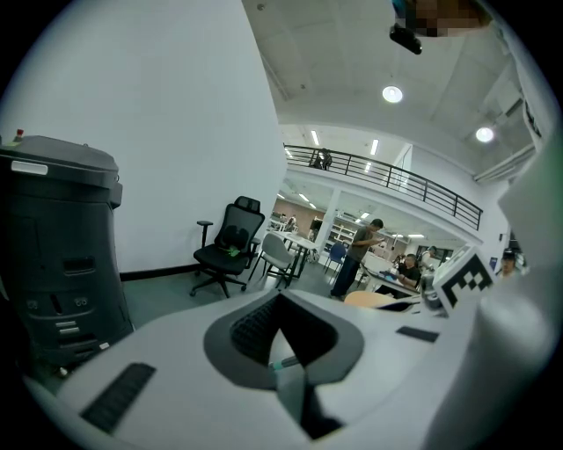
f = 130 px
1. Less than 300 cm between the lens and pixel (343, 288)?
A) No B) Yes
B)
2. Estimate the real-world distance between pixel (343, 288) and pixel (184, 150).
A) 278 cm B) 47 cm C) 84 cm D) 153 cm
A)
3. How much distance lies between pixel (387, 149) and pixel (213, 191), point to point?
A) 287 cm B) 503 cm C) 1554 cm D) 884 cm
B)
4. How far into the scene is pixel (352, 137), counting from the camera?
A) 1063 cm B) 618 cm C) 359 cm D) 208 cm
C)
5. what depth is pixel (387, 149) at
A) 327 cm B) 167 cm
A)
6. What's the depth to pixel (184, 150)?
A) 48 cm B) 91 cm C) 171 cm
B)
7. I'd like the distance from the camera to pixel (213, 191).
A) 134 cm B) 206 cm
A)
